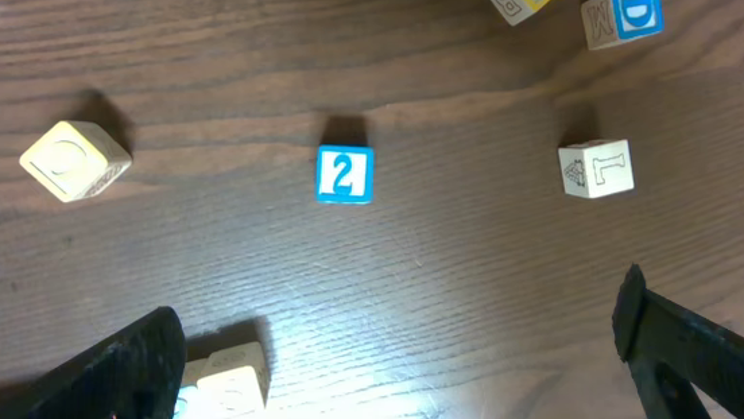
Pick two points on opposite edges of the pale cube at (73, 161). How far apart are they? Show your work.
Physical size ≈ 4.0 cm
Opposite edges: (47, 189), (105, 130)
Size in pixels = √((105 − 47)² + (189 − 130)²) = 83 px
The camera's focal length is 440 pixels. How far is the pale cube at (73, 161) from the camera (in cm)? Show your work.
Distance from the camera = focal length × physical size ÷ size in pixels = 440 × 4.0 ÷ 83 = 21.2 cm
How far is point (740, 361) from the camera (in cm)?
6.4
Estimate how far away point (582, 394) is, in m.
0.300
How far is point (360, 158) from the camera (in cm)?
23.4
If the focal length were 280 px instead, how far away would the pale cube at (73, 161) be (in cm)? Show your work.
Distance from the camera = focal length × physical size ÷ size in pixels = 280 × 4.0 ÷ 83 = 13.5 cm
